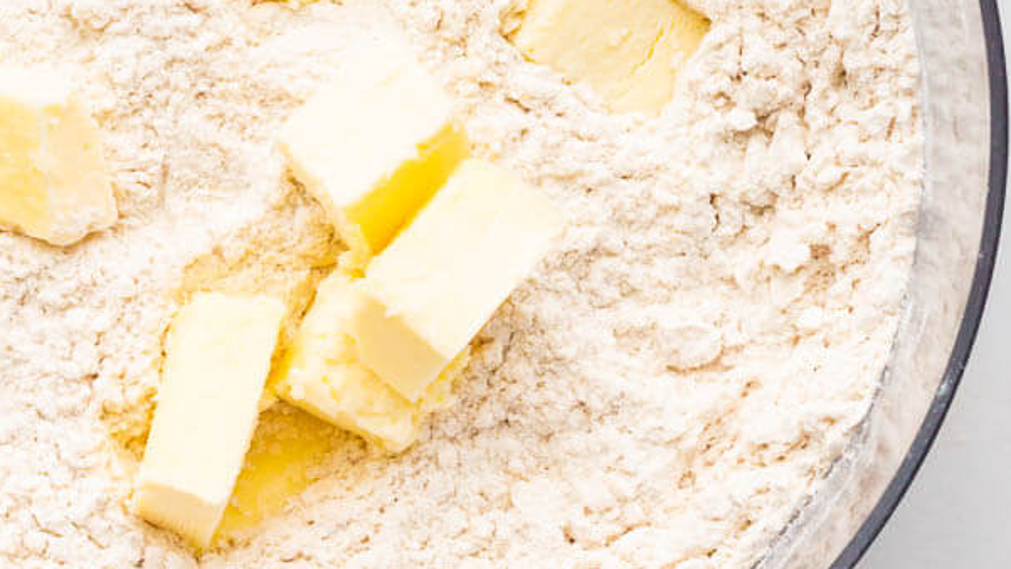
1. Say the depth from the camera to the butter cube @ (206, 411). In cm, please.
43.5 cm
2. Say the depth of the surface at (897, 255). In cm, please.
43.5 cm
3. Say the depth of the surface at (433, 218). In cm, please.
43.4 cm
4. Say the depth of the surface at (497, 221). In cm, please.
43.7 cm
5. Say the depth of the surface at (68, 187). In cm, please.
44.8 cm
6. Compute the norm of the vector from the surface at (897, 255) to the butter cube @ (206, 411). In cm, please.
9.8 cm
